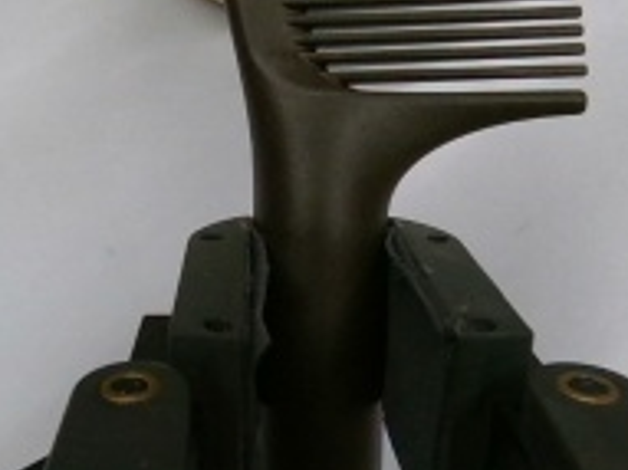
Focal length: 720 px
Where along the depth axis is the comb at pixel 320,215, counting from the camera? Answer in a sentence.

The comb at pixel 320,215 sits about 9.4 cm away.

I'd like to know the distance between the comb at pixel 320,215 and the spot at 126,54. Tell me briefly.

Somewhere around 15.3 cm.

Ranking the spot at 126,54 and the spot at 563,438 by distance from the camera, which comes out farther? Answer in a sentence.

The spot at 126,54 is deeper.

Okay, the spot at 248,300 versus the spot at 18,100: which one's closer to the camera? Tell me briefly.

Going with the spot at 248,300.

